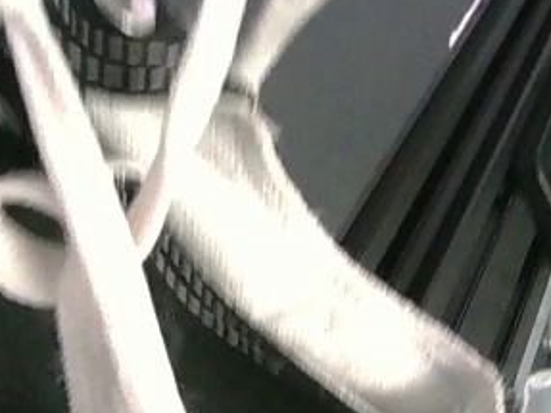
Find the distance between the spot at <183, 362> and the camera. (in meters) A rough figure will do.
approximately 0.12 m
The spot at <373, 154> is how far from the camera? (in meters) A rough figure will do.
approximately 0.24 m
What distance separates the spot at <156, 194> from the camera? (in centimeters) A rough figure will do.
approximately 9 cm
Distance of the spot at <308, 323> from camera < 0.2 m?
yep
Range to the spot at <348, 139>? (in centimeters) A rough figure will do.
approximately 24 cm
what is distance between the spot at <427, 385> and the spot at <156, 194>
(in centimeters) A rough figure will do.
approximately 6 cm
